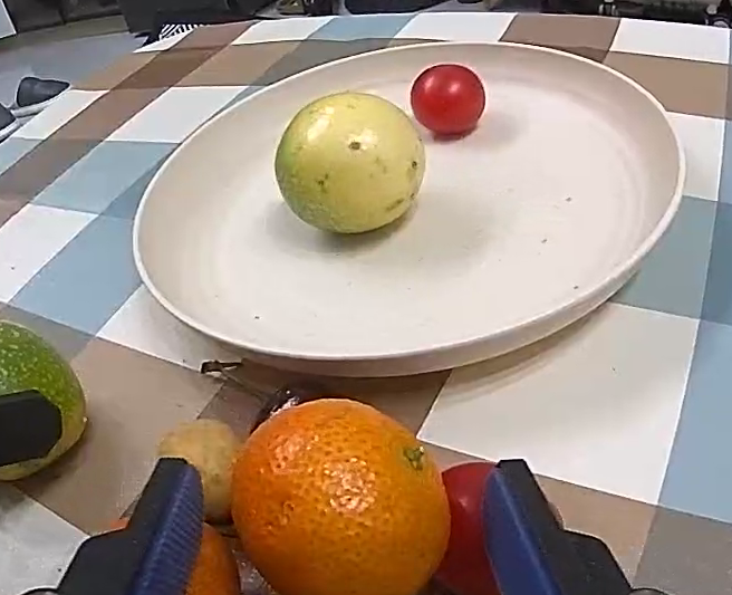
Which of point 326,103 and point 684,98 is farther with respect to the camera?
point 684,98

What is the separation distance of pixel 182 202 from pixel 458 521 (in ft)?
0.690

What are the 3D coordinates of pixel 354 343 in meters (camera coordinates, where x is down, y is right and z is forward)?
(0.016, -0.004, 0.246)

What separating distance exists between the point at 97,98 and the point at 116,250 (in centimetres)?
25.1

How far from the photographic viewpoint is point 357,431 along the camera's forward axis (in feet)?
0.445

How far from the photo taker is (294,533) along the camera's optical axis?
0.126 m

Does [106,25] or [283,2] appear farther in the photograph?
[106,25]

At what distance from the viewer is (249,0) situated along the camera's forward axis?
89.79 inches

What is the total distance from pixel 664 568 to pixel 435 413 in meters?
0.088

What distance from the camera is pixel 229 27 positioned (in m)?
0.570

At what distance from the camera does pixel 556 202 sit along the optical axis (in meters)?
0.280

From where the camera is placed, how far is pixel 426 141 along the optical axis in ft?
1.113

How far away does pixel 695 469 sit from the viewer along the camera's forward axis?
7.08 inches

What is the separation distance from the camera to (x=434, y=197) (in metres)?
0.303

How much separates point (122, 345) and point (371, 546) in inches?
7.25

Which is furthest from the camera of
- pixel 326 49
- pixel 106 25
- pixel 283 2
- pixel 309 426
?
pixel 106 25

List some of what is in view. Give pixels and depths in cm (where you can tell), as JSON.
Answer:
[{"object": "plate", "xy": [587, 253], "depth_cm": 25.2}, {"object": "orange", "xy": [338, 507], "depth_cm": 12.7}, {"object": "red fruit", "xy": [464, 544]}]

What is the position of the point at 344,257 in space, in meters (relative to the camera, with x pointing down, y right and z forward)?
(-0.017, -0.009, 0.287)
